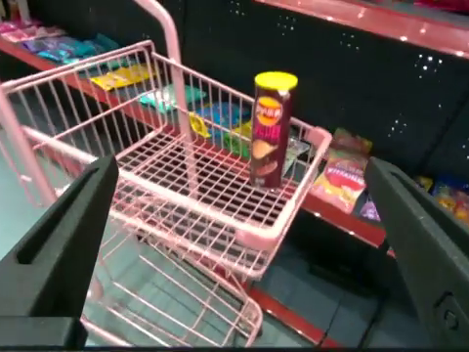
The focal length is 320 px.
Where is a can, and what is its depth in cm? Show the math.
Location: (271, 127)
Edges: (260, 186), (277, 72)
Apparent size = √((277 - 260)² + (186 - 72)²) = 115 px
True size ≈ 20.7 cm
Distance from the camera = focal length · true size / apparent size = 320 · 20.7 / 115 = 57.6 cm
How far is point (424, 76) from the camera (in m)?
0.776
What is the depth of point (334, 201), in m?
0.760
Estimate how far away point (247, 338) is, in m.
0.956
